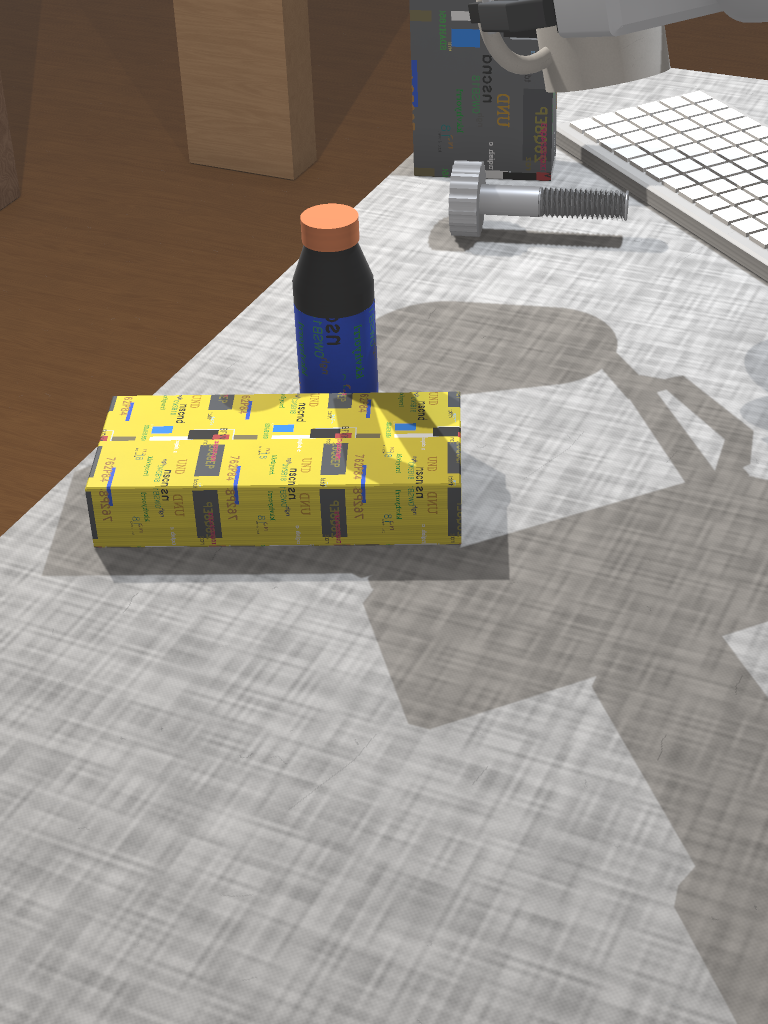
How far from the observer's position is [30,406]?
91.39 inches

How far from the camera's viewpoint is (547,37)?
0.978 m

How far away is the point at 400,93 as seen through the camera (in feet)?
10.339

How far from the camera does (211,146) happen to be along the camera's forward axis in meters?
2.893

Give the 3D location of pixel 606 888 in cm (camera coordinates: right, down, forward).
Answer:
(8.6, 14.6, 69.9)

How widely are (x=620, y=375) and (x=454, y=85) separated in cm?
29.3

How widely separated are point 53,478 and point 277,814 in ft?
4.901

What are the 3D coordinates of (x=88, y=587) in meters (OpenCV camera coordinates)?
(-0.143, 0.036, 0.871)

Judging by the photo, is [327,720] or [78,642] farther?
[78,642]

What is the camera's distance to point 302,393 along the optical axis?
978 mm

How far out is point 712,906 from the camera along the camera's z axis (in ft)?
2.263

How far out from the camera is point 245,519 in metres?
0.884

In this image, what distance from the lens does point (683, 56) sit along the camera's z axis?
3.250m

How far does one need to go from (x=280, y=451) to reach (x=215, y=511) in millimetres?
46

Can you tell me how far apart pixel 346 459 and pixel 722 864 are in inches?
11.33

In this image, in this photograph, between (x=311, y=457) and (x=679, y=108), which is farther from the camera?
(x=679, y=108)

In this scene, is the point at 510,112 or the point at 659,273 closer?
the point at 659,273
